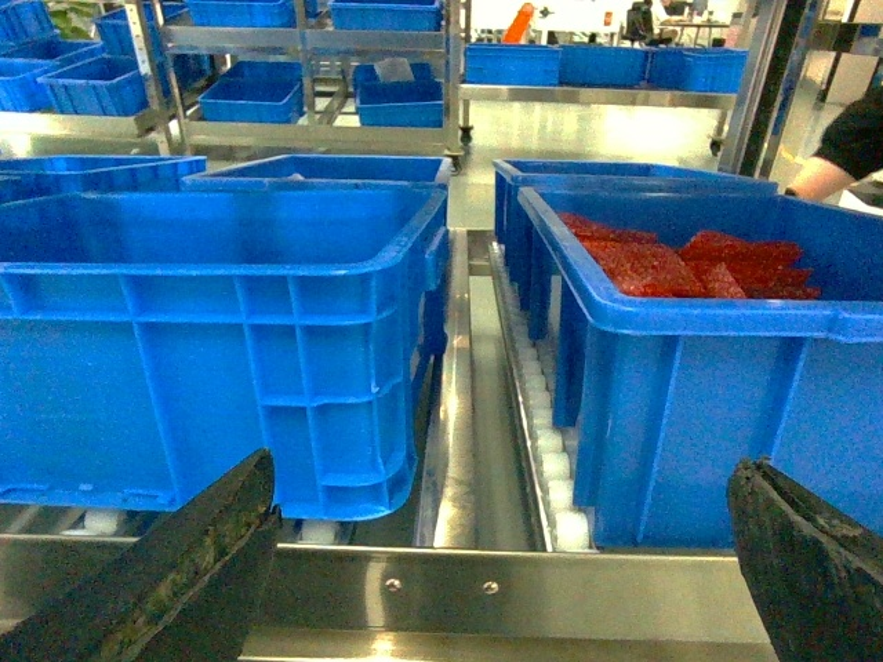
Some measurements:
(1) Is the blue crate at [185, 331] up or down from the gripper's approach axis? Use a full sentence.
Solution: To aim directly at the blue crate at [185, 331], the end effector must shift, in its own frame, down.
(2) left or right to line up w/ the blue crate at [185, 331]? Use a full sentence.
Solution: To grasp the blue crate at [185, 331], the jaws have to slide left.
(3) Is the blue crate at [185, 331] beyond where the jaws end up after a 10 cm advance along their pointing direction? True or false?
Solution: True.
